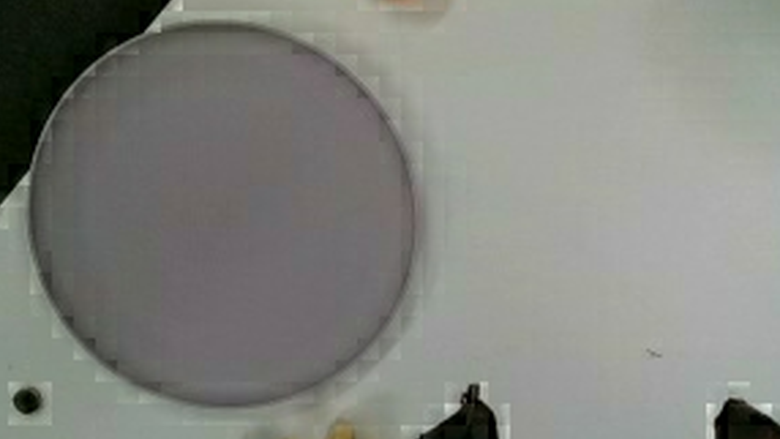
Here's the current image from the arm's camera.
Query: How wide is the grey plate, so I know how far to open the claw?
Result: 8.8 inches.
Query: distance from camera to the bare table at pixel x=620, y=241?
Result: 20.4 inches.
